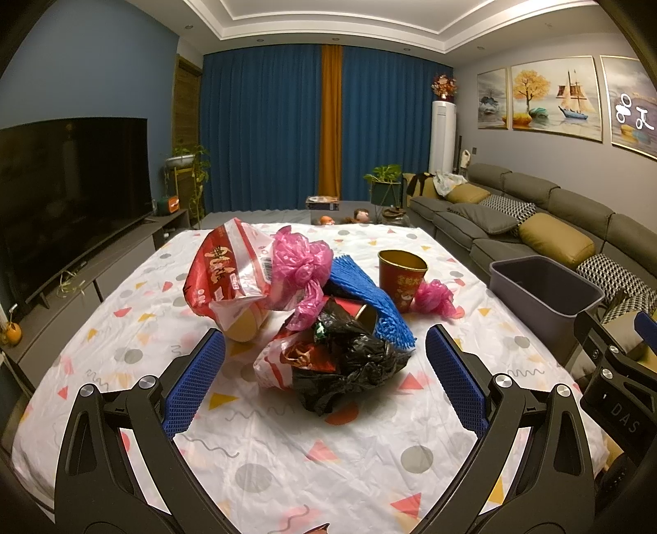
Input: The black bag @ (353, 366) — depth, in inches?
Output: approximately 8.9 in
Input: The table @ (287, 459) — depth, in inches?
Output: approximately 6.8 in
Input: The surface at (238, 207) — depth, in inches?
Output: approximately 129.4 in
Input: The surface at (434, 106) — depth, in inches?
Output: approximately 106.7 in
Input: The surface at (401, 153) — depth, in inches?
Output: approximately 124.1 in
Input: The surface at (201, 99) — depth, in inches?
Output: approximately 101.8 in
